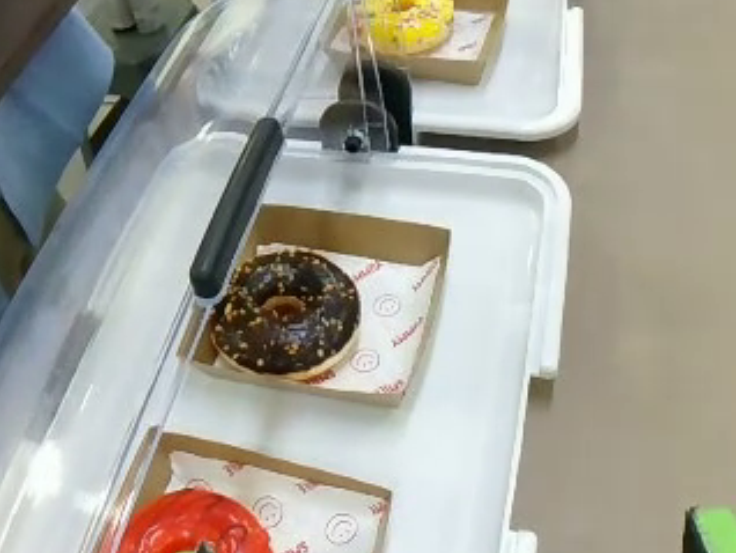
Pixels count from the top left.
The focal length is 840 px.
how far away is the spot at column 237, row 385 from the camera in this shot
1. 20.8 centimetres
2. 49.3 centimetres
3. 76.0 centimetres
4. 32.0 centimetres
2
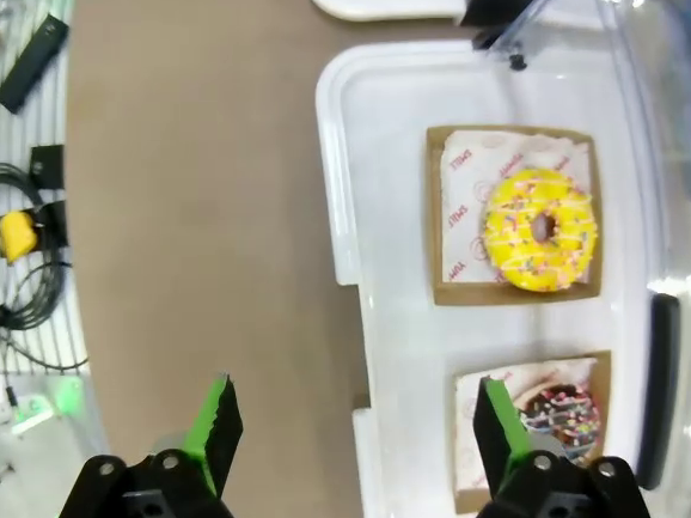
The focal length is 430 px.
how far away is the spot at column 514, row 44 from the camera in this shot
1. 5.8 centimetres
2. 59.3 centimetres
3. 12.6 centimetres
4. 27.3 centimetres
4
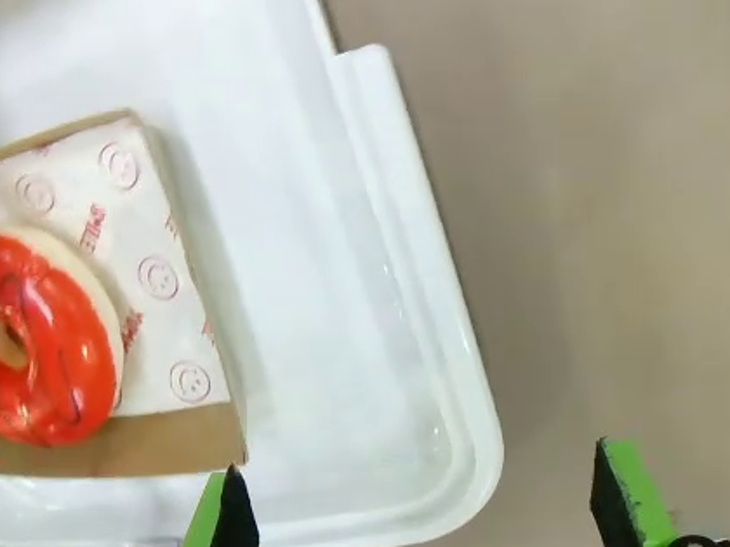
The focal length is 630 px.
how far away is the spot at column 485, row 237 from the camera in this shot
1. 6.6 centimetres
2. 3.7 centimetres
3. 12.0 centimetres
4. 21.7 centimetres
4
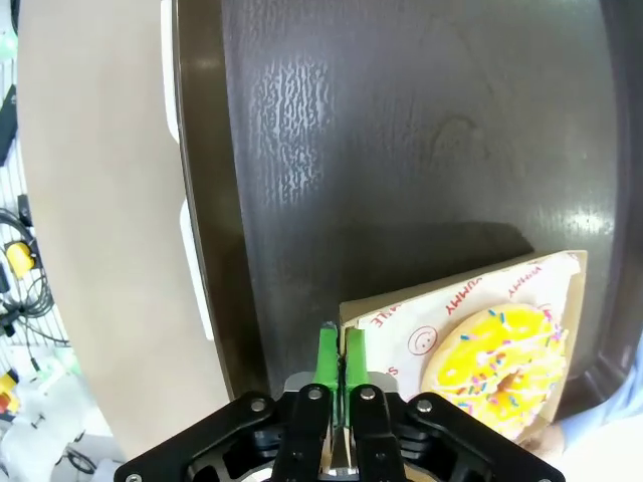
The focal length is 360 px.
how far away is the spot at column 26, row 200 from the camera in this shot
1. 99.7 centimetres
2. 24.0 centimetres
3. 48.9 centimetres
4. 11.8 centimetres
3
